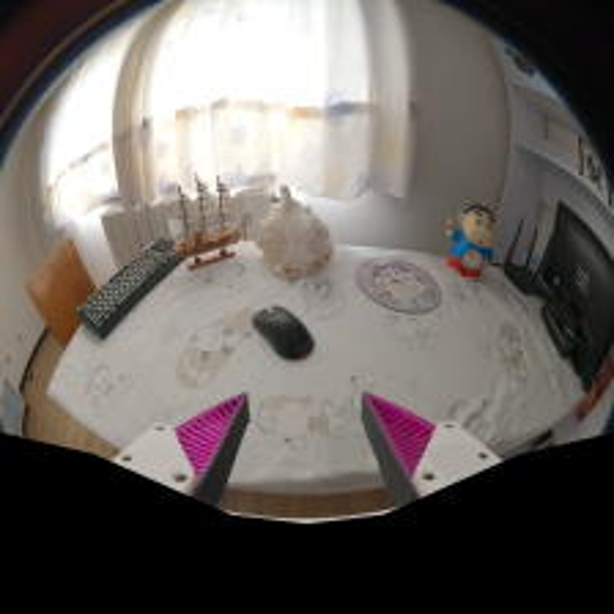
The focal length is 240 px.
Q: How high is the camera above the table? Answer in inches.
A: about 12.6 inches
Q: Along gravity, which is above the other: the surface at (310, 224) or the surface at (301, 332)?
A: the surface at (310, 224)
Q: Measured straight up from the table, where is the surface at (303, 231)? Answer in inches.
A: about 4.1 inches
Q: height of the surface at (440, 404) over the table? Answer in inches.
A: about 0.0 inches
